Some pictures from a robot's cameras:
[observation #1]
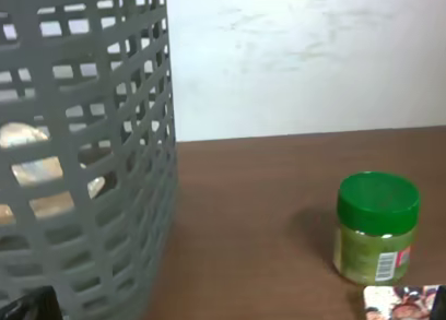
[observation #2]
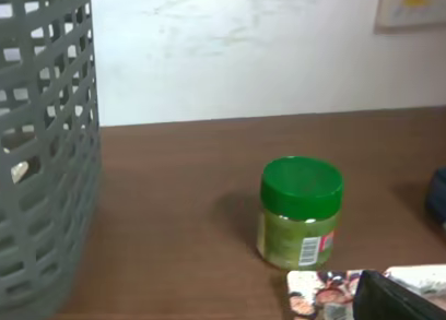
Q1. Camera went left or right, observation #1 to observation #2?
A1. Right

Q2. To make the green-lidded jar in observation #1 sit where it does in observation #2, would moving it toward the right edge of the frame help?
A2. No

